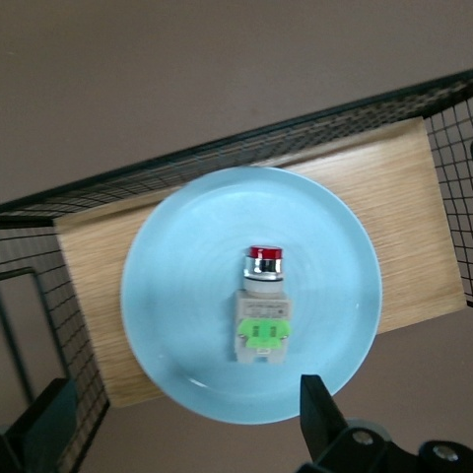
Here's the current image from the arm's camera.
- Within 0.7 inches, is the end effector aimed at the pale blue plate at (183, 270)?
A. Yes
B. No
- B
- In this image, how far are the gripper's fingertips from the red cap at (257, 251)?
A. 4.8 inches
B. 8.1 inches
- A
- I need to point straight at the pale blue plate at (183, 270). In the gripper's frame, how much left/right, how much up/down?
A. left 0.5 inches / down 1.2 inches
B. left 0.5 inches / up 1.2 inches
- B
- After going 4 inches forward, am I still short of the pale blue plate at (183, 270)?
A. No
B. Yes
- B
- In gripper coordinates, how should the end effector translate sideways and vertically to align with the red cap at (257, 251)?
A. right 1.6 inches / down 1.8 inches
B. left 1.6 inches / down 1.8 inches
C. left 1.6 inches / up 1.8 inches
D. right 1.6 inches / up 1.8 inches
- D
